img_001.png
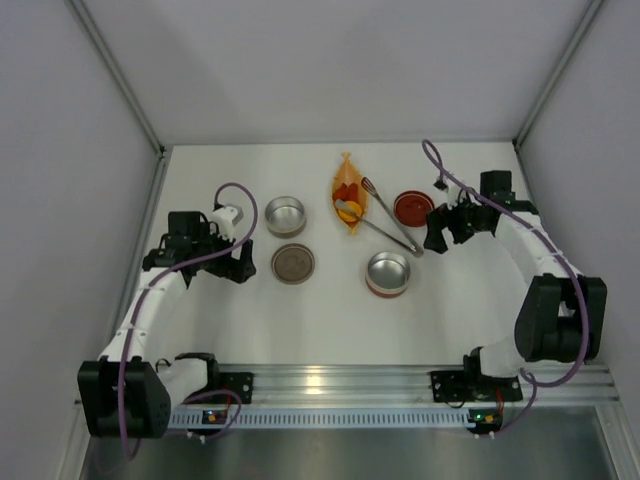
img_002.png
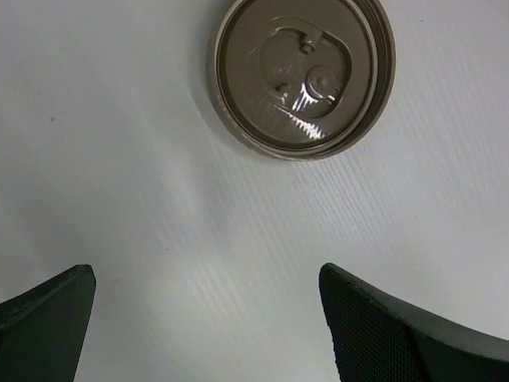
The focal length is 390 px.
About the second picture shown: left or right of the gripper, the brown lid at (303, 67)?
Right, I think.
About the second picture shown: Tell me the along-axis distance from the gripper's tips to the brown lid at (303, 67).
Something like 15.1cm.
